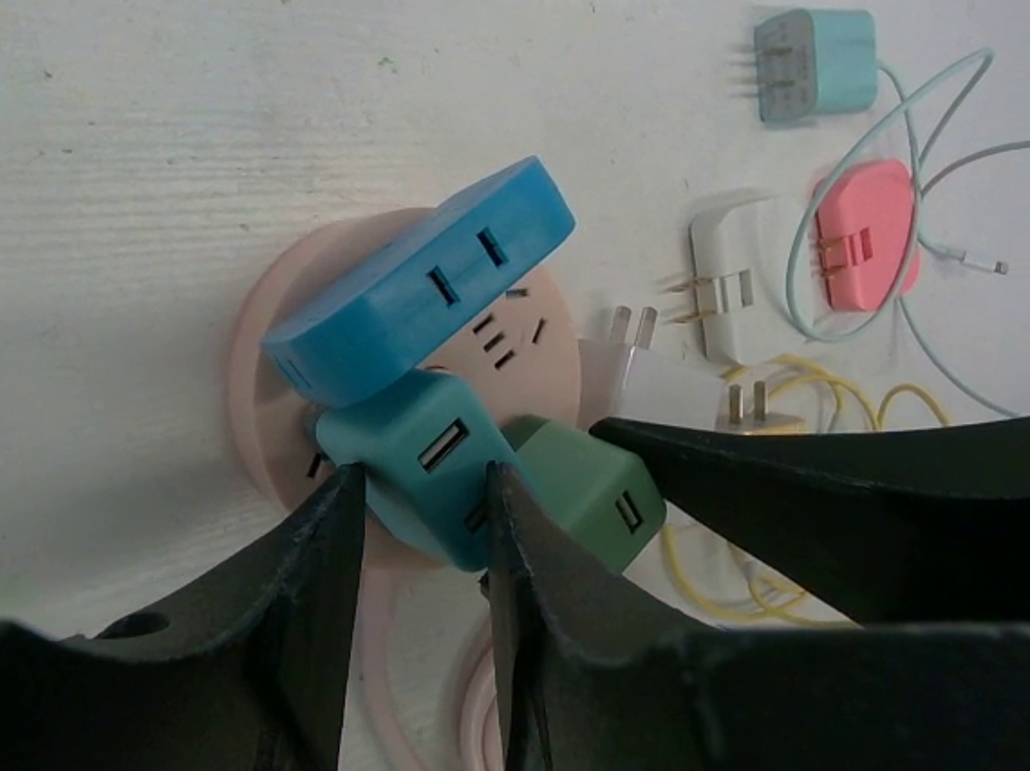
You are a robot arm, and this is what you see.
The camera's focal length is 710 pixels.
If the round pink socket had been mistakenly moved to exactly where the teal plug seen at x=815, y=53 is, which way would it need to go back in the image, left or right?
left
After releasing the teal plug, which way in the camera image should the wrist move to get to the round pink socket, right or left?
left
